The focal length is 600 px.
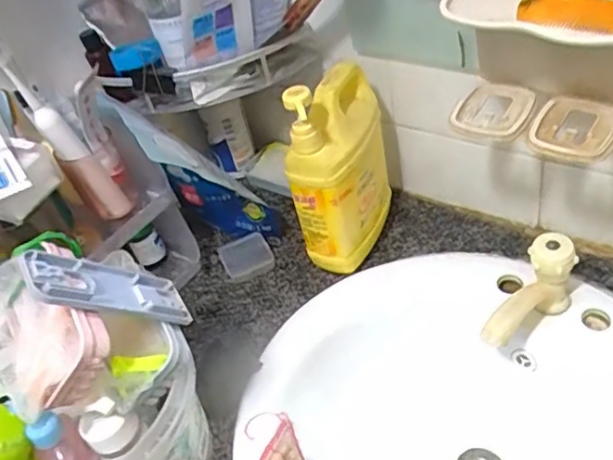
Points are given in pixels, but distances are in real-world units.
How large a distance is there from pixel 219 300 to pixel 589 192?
1.554 feet

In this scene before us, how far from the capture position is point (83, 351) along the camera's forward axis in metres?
0.447

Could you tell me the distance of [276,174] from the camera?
100.2cm

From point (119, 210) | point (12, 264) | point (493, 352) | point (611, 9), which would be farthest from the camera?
point (119, 210)

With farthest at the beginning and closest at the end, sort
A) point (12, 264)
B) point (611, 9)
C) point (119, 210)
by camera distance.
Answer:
point (119, 210)
point (12, 264)
point (611, 9)

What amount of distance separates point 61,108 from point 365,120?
0.352m

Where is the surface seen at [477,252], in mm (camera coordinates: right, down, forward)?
(216, 29, 760)

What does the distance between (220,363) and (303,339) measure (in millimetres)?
108

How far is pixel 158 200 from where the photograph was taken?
29.24 inches

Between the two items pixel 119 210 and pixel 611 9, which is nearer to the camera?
pixel 611 9

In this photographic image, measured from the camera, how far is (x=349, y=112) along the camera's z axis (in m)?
0.688

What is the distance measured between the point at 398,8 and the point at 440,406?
46.2 cm

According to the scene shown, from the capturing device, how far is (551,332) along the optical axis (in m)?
0.662

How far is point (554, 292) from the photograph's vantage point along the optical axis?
24.83 inches

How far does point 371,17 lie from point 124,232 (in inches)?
15.41

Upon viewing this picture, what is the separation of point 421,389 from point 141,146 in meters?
0.425

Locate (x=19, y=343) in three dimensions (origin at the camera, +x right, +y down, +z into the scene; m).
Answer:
(-0.246, 0.097, 0.514)

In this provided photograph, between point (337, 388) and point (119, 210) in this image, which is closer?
point (337, 388)

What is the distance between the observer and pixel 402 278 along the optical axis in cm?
73.8

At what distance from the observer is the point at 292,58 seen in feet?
2.569

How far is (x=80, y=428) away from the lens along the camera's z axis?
1.730 ft

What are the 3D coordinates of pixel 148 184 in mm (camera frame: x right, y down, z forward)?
(-195, -57, 742)
